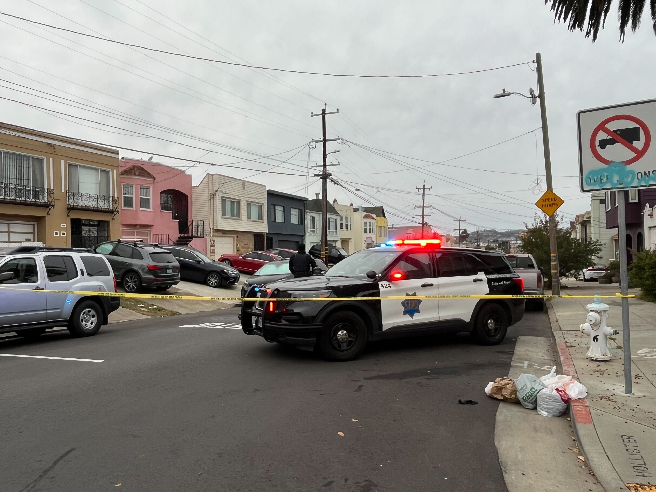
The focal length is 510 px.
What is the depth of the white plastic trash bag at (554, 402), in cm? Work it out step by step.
Opposite edges: (536, 402), (568, 402)
Physical span ~ 31.8 cm
Span in pixels = 568 - 536 = 32 px
Depth = focal length * physical span / span in pixels = 510 * 31.8 / 32 = 506.8 cm
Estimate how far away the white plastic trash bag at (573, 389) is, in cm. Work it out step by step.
Opposite edges: (563, 388), (587, 389)
Physical span ~ 24.1 cm
Span in pixels = sqrt((587 - 563)**2 + (389 - 388)**2) = 24 px
Depth = focal length * physical span / span in pixels = 510 * 24.1 / 24 = 512.1 cm
